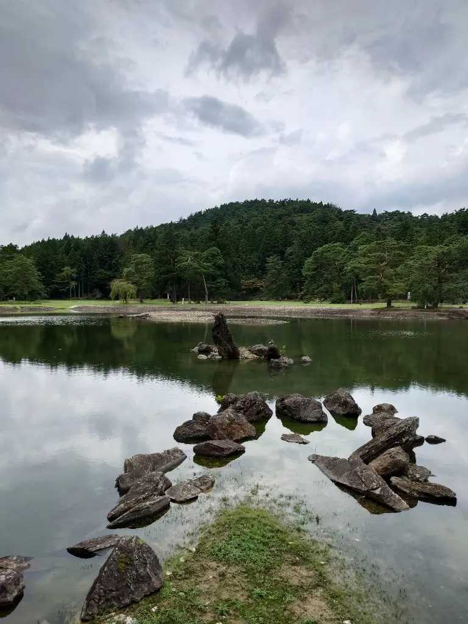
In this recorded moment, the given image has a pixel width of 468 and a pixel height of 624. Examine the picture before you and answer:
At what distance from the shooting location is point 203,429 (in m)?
13.6

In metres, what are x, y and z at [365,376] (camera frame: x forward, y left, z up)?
(22.81, -6.88, -3.35)

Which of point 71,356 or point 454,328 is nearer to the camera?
point 71,356

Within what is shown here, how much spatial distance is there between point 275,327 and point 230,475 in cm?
3775

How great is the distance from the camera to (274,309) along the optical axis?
67875mm

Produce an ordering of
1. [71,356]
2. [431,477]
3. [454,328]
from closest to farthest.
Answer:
1. [431,477]
2. [71,356]
3. [454,328]

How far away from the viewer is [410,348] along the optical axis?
3203 centimetres

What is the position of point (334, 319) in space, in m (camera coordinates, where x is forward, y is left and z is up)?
(59.03, -13.53, -1.03)

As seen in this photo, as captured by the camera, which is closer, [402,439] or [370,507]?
[370,507]

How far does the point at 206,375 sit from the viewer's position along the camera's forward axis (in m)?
22.7

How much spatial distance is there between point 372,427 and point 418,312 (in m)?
50.1

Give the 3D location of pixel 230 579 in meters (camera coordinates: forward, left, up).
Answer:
(6.75, 0.06, -4.13)

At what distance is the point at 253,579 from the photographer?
674 centimetres

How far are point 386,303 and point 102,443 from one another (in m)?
69.5

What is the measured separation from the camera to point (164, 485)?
9.74 m

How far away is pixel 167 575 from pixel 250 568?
1.32 meters

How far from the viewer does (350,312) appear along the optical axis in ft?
209

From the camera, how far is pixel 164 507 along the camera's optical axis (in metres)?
9.03

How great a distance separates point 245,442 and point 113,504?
4.83 metres

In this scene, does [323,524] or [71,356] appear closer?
[323,524]

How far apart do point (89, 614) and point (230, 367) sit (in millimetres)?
19199

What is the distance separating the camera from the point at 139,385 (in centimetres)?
2016

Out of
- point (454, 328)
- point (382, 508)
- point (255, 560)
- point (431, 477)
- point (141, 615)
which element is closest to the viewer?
point (141, 615)
